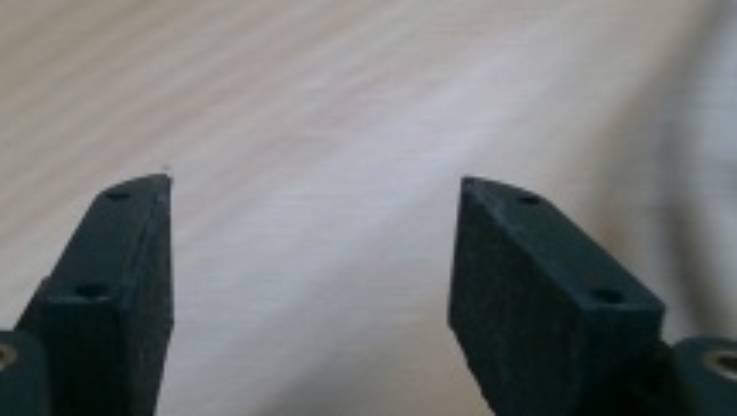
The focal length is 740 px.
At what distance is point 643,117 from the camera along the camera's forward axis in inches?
6.63

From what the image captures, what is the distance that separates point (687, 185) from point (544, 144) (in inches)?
1.11

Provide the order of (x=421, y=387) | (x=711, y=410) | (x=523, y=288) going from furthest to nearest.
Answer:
(x=421, y=387)
(x=523, y=288)
(x=711, y=410)

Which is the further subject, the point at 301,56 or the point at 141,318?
the point at 301,56

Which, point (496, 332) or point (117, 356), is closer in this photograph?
point (117, 356)

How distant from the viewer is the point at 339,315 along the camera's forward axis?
0.14m

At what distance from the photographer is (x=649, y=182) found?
0.525 feet

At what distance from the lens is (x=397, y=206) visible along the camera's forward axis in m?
0.15

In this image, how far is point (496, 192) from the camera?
0.10m

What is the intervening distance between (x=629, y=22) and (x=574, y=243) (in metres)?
0.11

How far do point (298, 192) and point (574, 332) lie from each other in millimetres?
85

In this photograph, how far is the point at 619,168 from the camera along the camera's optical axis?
0.528 feet

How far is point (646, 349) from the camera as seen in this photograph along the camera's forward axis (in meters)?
0.08

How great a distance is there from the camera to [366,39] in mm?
175

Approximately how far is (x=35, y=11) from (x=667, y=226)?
0.15 metres

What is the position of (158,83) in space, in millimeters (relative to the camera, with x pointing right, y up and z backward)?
(-48, 29, -164)

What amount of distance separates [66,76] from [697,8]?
5.84 inches

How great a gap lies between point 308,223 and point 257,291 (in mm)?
18

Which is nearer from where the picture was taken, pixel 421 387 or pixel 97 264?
pixel 97 264

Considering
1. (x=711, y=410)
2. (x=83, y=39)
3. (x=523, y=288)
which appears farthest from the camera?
(x=83, y=39)

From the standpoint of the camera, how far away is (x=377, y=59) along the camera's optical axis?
17.2 cm

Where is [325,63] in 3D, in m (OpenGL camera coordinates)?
(-0.010, 0.033, -0.170)

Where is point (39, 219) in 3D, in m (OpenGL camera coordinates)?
(-0.068, -0.003, -0.143)
